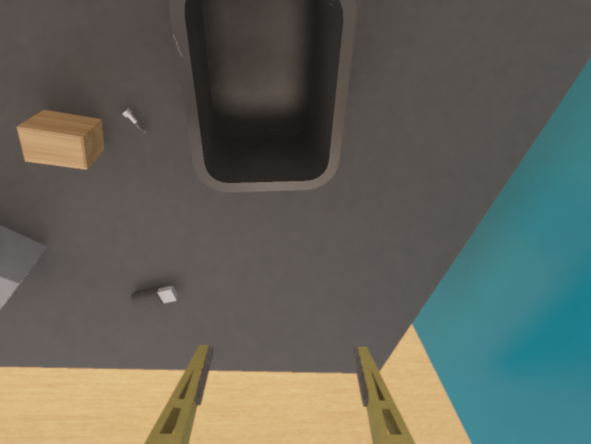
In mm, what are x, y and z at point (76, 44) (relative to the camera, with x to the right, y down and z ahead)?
(-161, -130, 243)

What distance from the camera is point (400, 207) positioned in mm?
368

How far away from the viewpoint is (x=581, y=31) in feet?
0.930

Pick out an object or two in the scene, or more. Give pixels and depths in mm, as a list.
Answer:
- bolt (133, 119): 273 mm
- block (61, 139): 240 mm
- plug (153, 296): 379 mm

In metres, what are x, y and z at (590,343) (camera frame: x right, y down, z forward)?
(0.340, 0.140, 0.381)

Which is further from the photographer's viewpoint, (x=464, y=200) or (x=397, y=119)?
(x=464, y=200)

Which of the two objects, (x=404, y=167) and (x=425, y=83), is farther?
(x=404, y=167)

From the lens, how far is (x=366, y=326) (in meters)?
0.486

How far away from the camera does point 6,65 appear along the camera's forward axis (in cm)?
24.5

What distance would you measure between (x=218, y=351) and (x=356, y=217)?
283 mm

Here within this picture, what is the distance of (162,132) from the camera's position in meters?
0.288

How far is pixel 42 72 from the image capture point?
0.251 metres

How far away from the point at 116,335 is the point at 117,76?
0.325 m

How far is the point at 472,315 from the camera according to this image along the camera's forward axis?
55.2 cm

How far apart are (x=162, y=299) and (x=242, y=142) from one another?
21.8 cm

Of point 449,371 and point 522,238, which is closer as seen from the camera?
point 522,238

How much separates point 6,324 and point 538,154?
731 millimetres

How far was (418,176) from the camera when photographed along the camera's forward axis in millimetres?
347
